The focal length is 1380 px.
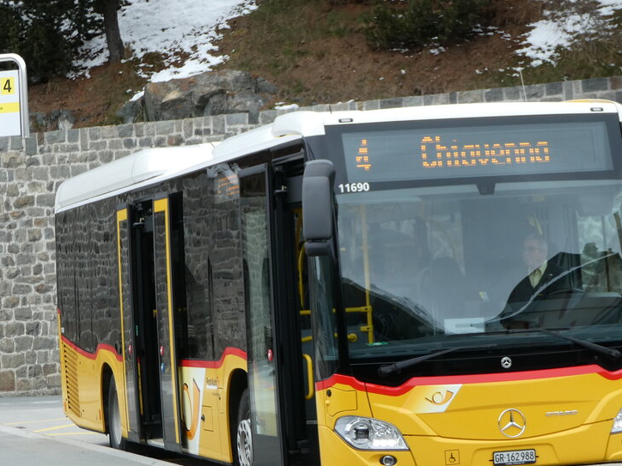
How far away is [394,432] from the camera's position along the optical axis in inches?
340

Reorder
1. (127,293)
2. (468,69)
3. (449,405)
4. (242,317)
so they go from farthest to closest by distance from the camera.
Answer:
1. (468,69)
2. (127,293)
3. (242,317)
4. (449,405)

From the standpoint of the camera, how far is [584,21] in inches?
1067

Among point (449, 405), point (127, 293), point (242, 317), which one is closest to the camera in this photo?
point (449, 405)

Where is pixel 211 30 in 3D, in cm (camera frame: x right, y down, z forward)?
(-247, -506, 3423)

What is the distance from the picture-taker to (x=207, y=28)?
113 feet

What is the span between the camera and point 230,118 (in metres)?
25.0

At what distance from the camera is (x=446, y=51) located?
29.2m

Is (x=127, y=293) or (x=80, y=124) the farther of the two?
(x=80, y=124)

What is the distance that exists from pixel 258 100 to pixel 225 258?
17.8 meters

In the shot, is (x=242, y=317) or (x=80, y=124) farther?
(x=80, y=124)

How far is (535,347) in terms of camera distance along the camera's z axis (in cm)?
876

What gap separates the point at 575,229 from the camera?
8959mm

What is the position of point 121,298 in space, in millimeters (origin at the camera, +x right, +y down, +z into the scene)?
(-1903, 656, 13826)

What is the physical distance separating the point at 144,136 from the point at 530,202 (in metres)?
17.2

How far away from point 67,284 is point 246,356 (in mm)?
6567

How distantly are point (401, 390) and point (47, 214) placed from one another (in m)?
18.4

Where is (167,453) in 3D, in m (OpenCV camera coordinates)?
(-1.57, 2.43, 15.17)

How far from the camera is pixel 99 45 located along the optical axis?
35.5m

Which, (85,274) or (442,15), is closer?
(85,274)

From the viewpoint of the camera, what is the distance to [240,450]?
10.8 meters

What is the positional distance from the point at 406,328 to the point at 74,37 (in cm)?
2817

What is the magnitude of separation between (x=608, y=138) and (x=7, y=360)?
18.9m
